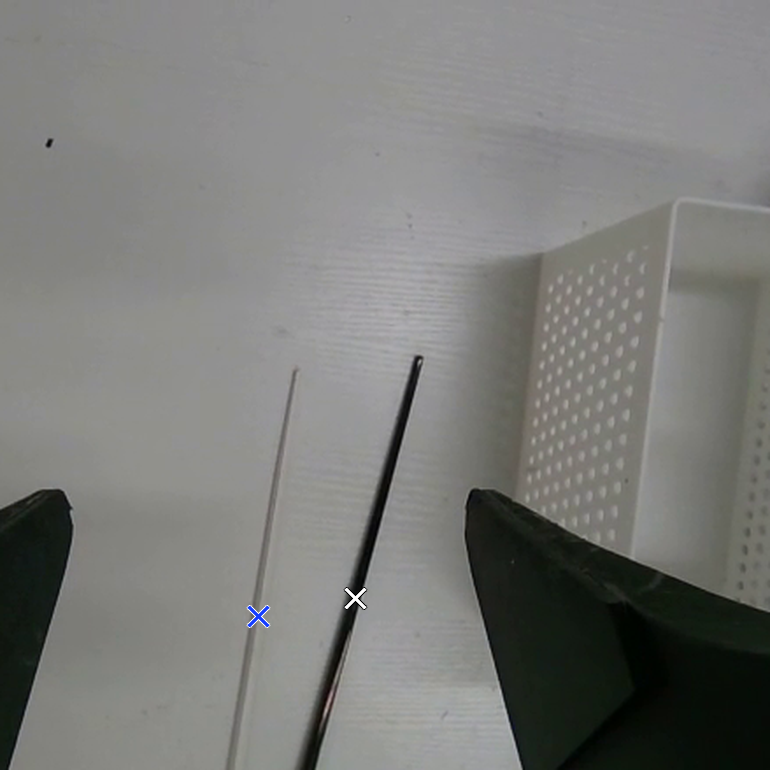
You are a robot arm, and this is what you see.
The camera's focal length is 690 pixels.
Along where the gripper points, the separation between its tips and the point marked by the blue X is 0.058 m.
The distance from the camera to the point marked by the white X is 0.336 m.
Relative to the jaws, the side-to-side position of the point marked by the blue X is 0.009 m to the left.
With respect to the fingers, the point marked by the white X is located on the right.
